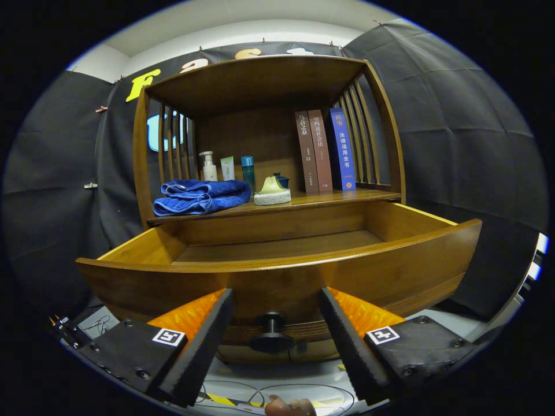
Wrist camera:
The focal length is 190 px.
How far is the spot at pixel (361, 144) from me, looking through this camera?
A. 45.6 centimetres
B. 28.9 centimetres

A. 45.6 centimetres

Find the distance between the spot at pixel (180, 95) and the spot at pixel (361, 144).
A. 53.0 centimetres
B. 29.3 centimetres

A. 53.0 centimetres

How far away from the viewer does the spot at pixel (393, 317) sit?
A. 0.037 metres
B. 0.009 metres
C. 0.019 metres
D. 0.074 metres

D. 0.074 metres

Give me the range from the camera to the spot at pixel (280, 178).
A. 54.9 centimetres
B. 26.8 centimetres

A. 54.9 centimetres

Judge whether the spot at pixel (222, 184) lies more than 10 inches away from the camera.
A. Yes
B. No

A. Yes

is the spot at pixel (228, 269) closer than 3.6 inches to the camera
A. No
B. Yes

A. No

